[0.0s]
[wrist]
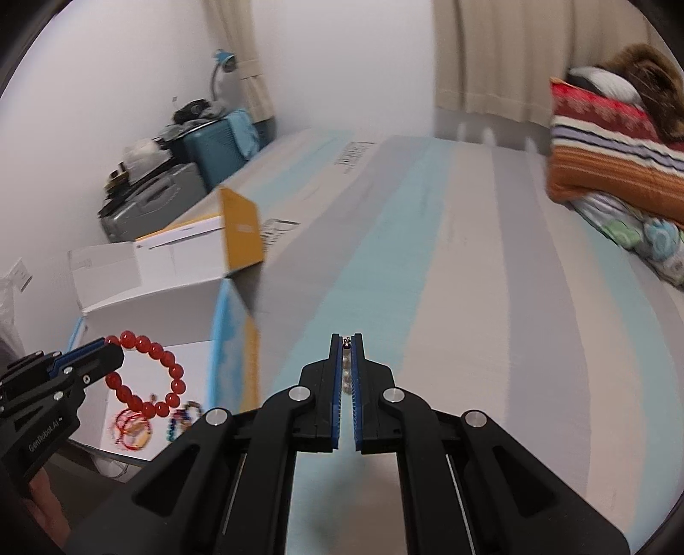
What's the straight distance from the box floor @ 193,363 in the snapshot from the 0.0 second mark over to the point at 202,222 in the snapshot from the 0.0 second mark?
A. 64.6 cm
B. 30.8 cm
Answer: B.
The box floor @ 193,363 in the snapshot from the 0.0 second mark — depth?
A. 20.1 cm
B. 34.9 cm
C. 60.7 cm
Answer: B.
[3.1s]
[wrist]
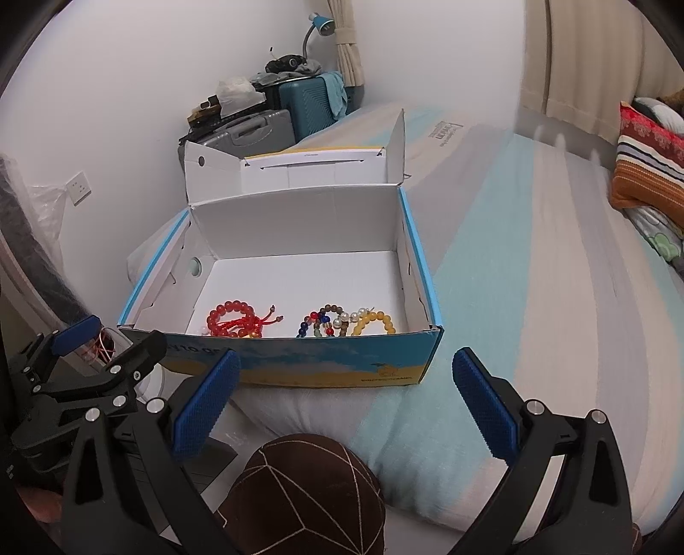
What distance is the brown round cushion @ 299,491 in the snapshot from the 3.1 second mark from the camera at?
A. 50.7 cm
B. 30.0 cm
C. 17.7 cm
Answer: C.
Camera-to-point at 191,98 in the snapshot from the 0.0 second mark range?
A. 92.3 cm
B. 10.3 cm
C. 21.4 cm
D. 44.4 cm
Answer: A.
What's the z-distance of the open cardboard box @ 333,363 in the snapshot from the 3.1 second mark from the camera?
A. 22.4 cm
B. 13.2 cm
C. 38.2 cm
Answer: A.
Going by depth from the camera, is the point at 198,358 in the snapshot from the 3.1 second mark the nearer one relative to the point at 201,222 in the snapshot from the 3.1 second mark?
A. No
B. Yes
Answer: B.
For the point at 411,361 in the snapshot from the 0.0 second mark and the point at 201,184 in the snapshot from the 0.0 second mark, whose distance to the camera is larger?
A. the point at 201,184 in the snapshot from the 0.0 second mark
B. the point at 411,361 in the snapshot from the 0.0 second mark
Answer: A.
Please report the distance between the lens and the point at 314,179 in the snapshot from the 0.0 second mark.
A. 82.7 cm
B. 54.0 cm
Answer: A.
